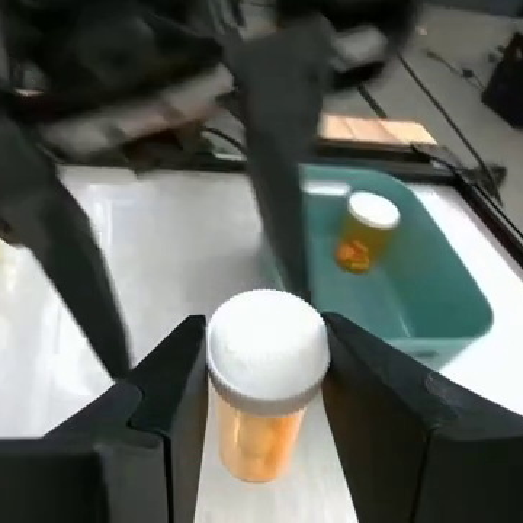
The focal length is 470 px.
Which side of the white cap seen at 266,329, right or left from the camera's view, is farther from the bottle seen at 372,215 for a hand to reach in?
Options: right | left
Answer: left
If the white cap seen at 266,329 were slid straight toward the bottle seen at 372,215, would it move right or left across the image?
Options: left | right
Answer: right
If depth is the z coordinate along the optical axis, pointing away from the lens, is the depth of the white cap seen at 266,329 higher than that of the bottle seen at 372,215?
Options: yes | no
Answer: no
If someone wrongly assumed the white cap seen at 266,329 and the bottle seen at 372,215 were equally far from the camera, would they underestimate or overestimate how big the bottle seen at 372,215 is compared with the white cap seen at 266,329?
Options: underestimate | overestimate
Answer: underestimate
